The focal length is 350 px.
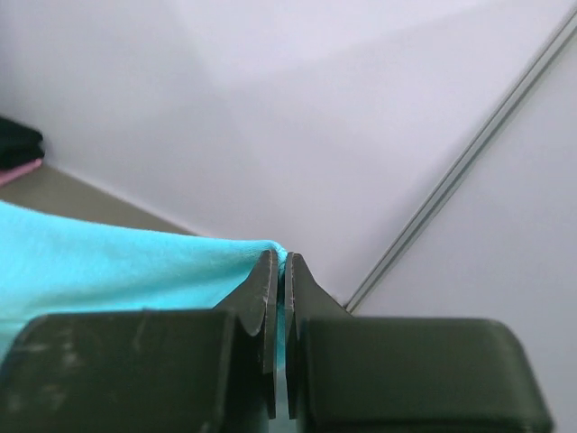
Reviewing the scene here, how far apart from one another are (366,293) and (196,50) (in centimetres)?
73.6

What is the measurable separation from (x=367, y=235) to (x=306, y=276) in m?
0.830

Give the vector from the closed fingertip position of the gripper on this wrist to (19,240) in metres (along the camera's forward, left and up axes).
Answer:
(0.016, 0.125, 0.006)

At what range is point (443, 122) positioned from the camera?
749mm

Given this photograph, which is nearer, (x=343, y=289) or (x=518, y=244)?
(x=518, y=244)

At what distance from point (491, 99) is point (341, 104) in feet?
0.999

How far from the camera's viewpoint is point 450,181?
78.0 cm

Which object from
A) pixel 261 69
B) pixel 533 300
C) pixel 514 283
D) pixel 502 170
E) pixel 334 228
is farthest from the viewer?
pixel 334 228

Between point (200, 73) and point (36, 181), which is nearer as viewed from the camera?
point (200, 73)

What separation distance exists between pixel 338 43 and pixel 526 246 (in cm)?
50.2

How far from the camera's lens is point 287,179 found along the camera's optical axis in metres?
0.871

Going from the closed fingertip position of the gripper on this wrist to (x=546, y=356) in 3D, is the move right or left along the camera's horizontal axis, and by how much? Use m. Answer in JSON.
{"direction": "right", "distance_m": 0.325}

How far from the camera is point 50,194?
83.5 cm

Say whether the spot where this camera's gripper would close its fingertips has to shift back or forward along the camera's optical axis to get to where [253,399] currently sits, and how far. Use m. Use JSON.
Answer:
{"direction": "back", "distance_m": 0.087}

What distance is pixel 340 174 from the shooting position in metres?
0.845

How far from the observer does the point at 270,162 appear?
857mm

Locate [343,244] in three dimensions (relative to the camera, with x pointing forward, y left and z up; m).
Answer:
(0.943, -0.142, -0.077)

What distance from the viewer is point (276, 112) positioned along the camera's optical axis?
0.793 metres

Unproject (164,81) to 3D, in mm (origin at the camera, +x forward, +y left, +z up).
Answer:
(796, 284, 305)

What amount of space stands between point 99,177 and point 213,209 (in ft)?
1.068

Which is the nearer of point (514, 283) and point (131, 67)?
point (514, 283)

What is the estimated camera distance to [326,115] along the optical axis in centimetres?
78.1

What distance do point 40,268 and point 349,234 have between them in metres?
0.809

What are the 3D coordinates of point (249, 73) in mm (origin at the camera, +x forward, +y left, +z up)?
(760, 88, 308)

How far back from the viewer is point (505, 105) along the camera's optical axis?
0.688 m

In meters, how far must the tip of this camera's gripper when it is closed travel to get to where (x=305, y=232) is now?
0.793

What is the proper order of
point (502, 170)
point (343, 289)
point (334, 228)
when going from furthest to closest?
point (343, 289), point (334, 228), point (502, 170)
